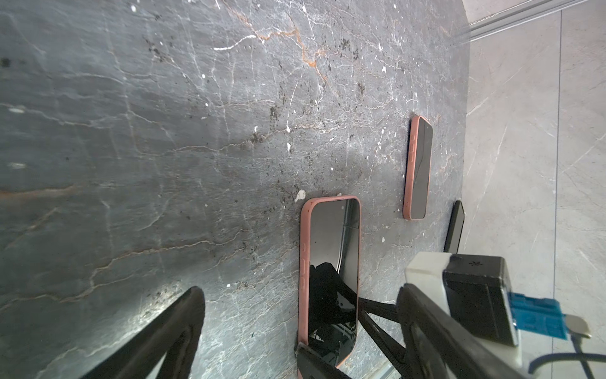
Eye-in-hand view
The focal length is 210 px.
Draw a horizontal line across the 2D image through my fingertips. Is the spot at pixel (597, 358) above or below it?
Below.
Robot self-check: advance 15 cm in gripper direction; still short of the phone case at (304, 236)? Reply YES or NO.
NO.
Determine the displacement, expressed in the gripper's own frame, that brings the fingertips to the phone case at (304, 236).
Right 0.3 cm, down 2.8 cm, forward 7.4 cm.
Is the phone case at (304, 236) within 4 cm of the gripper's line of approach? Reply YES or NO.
YES.
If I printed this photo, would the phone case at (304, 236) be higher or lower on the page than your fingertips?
Higher.
